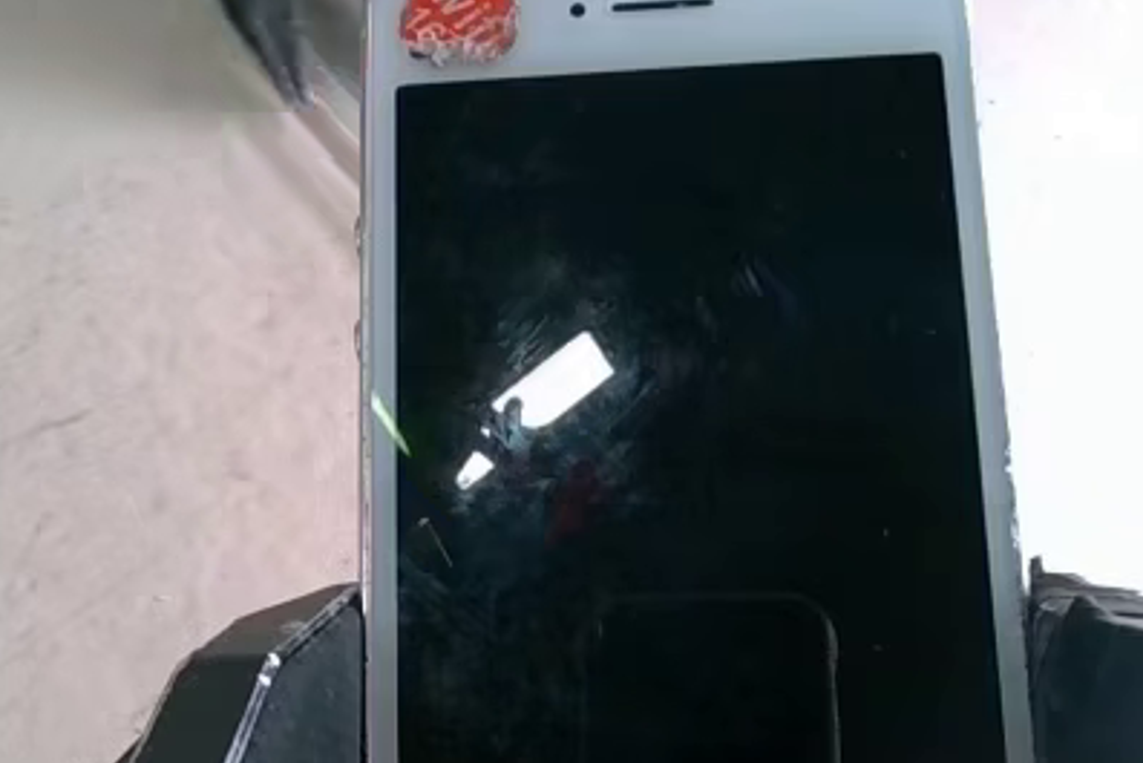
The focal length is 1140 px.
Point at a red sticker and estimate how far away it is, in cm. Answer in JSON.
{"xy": [456, 15], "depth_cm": 11.1}
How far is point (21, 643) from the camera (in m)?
0.163
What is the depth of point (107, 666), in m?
0.165
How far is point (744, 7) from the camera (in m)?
0.107
